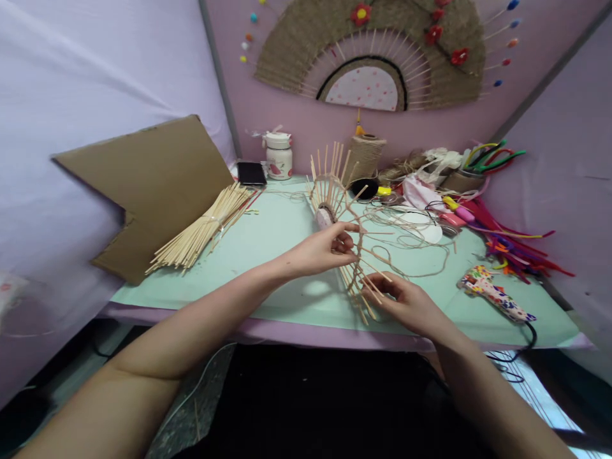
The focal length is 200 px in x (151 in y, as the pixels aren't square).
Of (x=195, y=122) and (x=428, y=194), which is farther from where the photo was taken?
(x=428, y=194)

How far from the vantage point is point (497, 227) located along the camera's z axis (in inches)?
19.27

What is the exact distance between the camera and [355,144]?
537 millimetres

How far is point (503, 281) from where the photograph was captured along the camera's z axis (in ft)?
1.32

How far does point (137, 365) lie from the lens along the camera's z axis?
21.7 centimetres

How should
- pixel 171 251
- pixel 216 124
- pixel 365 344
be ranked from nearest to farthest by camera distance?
pixel 365 344, pixel 171 251, pixel 216 124

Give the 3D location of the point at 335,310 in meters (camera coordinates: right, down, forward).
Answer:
(0.050, 0.179, 0.331)

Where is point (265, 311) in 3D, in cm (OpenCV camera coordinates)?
(-6.6, 17.7, 32.9)

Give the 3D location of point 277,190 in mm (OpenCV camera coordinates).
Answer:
(-85, -156, 610)

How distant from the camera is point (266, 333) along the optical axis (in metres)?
0.31

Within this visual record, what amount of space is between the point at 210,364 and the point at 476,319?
3.329 ft

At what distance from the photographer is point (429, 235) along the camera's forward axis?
1.581 ft

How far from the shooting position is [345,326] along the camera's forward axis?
1.033ft

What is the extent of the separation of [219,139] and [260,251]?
42.7 cm

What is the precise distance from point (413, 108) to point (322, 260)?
57.9 centimetres

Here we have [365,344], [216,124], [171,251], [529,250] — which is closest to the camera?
[365,344]

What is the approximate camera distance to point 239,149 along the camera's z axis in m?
0.66

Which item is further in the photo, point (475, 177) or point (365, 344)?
point (475, 177)

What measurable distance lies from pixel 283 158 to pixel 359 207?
0.30 metres

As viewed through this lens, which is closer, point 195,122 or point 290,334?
point 290,334

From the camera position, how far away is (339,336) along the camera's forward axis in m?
0.31

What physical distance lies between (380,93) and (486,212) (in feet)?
1.59

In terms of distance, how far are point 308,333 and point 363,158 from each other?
0.55m
